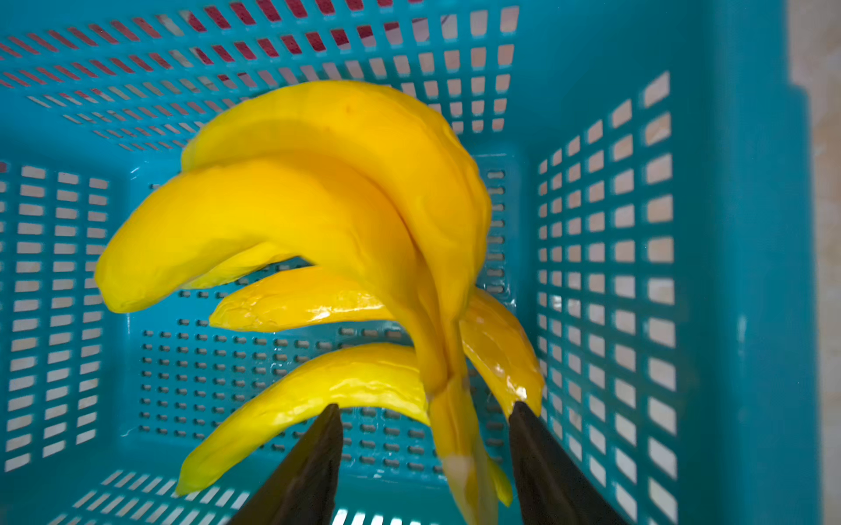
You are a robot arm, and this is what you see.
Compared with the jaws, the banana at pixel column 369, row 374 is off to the left.
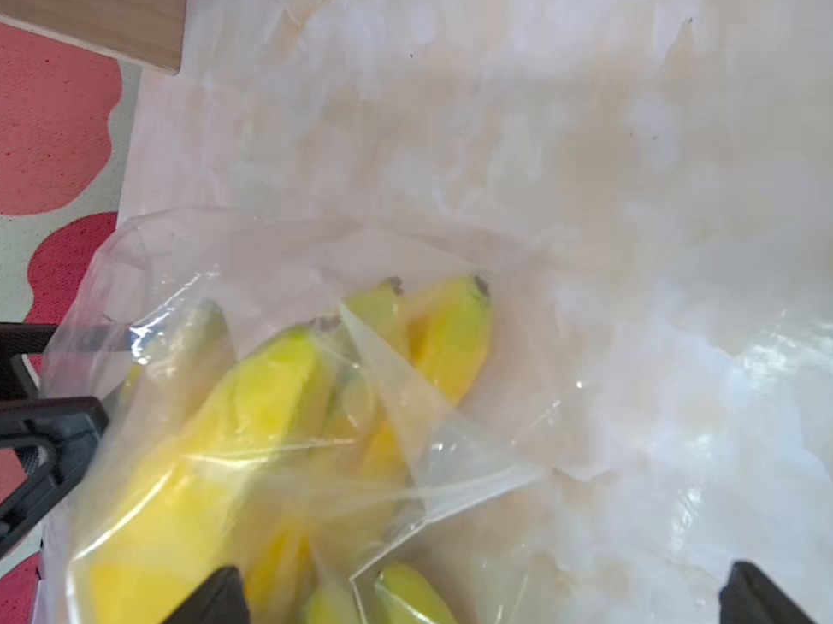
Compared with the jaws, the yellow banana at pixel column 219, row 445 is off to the left.
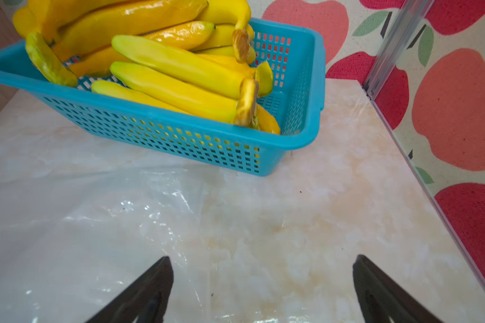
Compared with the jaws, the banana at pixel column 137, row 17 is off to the left.
